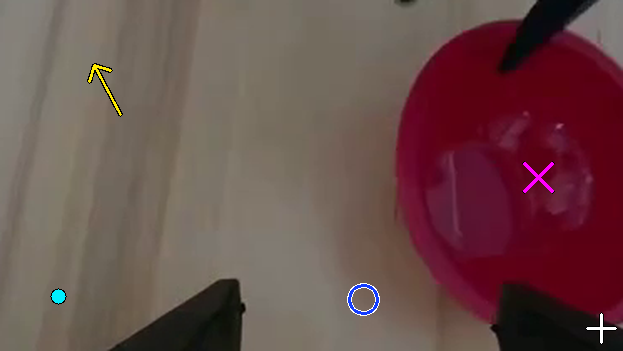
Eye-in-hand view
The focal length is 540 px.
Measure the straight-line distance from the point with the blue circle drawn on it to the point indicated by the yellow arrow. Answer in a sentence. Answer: They're about 5.5 inches apart.
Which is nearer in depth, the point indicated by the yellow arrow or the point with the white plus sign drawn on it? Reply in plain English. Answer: Should be the point with the white plus sign drawn on it.
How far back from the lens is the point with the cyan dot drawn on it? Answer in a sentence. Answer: Its depth is about 7.6 inches.
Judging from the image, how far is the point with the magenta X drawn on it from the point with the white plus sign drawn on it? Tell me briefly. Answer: Estimated: 6.5 inches.
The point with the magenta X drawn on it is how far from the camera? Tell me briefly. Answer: Approximately 9.2 inches.
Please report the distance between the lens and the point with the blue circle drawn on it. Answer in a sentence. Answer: I'd say 8.6 inches.
